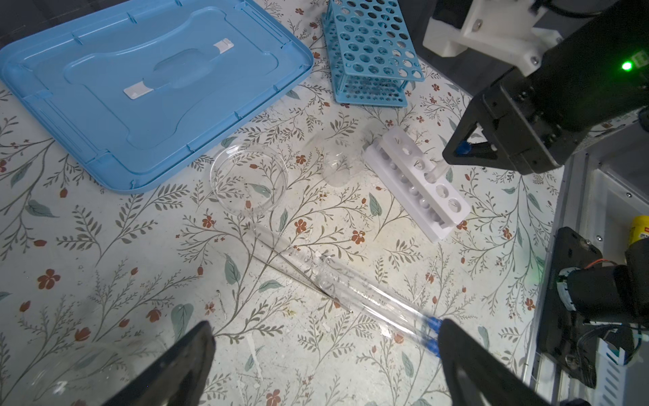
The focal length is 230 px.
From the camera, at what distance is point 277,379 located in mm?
223

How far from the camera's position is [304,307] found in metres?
0.25

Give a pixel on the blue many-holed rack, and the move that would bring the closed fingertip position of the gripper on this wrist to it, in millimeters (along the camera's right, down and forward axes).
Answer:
(372,53), offset (72, -261, 249)

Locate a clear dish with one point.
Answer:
[249, 179]

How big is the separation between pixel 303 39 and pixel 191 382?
0.47 m

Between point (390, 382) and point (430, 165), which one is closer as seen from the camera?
point (390, 382)

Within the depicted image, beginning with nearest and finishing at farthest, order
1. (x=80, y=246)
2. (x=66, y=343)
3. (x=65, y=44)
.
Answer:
(x=66, y=343), (x=80, y=246), (x=65, y=44)

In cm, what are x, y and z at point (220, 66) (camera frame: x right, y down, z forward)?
(-15.5, -19.1, 34.0)

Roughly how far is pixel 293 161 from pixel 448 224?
21.4 centimetres

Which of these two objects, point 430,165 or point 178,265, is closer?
point 178,265

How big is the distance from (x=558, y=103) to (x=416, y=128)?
248 mm

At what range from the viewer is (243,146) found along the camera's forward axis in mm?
307

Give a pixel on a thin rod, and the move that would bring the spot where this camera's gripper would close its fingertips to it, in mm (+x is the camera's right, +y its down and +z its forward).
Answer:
(302, 282), offset (-24, 31, 160)

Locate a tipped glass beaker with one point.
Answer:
(340, 165)

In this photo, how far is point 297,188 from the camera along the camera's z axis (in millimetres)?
301

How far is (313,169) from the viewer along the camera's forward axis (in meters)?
0.32

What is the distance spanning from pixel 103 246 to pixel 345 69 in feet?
1.13

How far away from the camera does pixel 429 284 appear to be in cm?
29.2

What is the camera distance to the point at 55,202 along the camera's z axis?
0.24 metres

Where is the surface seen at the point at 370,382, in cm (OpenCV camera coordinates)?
(4.8, 17.6, 23.9)

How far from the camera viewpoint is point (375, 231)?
303 mm
